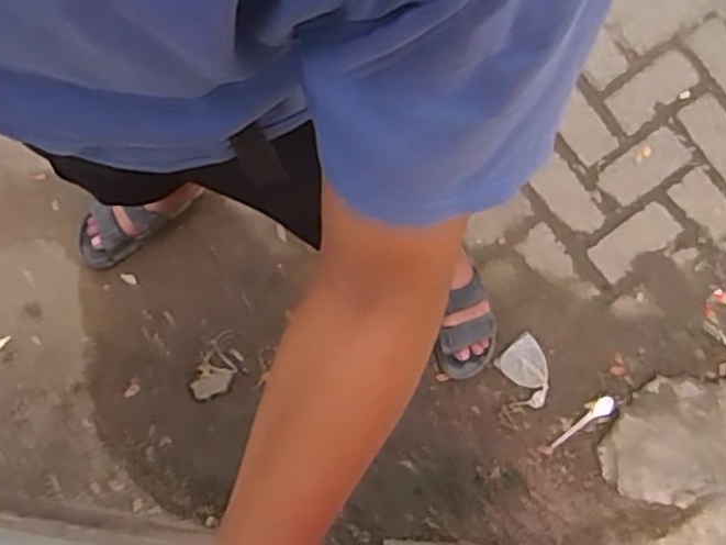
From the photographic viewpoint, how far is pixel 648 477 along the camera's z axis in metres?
1.319

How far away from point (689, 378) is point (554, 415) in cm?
26.3

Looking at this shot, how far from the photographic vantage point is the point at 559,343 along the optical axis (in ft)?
4.770

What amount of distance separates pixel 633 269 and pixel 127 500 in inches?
41.52

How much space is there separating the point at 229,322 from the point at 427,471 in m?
0.477

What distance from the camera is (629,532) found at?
4.401 feet

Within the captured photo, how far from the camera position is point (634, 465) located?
1.335 m

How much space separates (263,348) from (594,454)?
25.95 inches

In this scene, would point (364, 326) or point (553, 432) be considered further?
point (553, 432)

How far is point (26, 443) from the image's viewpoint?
143.6 cm

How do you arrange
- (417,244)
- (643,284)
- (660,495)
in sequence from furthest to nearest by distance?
1. (643,284)
2. (660,495)
3. (417,244)

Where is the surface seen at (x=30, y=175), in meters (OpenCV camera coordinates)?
(-0.661, -0.194, 1.556)

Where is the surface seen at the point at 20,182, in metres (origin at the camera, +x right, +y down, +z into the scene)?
(-0.682, -0.179, 1.560)

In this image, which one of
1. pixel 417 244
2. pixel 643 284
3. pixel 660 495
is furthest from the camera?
pixel 643 284

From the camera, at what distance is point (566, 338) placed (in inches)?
57.32

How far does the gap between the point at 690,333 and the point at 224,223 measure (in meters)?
0.942

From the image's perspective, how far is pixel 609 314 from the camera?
57.41 inches

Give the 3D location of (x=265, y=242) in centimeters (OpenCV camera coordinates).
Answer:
(-19.3, -6.0, 152.0)

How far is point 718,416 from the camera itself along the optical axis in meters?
1.373

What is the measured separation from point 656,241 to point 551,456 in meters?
0.473

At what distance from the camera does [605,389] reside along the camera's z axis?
4.728 feet

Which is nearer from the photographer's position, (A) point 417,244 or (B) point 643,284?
(A) point 417,244

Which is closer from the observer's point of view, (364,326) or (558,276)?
(364,326)
